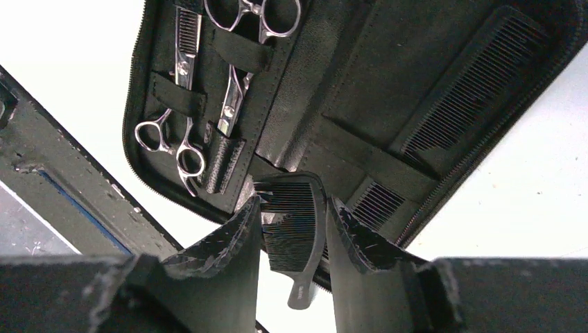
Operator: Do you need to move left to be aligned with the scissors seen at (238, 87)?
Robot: Yep.
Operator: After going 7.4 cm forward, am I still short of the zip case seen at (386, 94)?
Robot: Nope.
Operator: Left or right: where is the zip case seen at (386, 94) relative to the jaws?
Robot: Right.
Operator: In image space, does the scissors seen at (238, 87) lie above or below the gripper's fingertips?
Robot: Above.
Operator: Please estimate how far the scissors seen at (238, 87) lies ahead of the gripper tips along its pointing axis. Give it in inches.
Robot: Approximately 2.9 in.
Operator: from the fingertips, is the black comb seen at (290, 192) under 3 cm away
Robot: Yep.
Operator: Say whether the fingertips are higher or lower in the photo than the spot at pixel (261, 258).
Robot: Higher.
